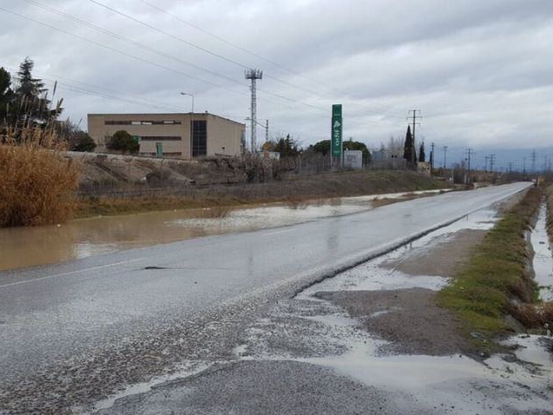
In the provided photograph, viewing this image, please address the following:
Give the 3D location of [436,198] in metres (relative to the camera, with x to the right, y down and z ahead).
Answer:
(12.98, -0.74, 49.47)

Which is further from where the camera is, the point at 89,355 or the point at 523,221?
the point at 523,221

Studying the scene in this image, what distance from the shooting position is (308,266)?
39.4 feet

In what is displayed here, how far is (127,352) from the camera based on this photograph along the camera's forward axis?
5.94 meters

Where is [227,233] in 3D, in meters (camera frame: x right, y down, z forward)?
(-1.48, 0.81, 18.41)

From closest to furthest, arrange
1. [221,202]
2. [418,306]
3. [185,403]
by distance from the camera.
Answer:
[185,403]
[418,306]
[221,202]

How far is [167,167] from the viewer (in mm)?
50196

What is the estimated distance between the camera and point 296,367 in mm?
5611

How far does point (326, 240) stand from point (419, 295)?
771 centimetres

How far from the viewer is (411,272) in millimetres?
11658

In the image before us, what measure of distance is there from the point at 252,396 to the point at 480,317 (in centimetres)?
412

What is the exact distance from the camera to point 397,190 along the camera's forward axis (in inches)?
2575

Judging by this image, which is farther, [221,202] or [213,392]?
[221,202]

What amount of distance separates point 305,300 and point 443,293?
2.20 metres

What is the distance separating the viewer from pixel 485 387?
5222 millimetres

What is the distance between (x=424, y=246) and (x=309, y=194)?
97.3ft

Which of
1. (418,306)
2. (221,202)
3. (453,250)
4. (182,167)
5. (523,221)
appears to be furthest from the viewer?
(182,167)

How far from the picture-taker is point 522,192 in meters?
67.6

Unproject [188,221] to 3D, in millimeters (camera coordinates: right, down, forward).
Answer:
(-3297, 538, 22670)

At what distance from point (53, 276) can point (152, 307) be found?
3311 mm

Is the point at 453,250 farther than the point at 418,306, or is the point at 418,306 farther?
the point at 453,250

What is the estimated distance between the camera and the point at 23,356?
5.76m

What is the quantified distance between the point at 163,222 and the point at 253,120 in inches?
2066
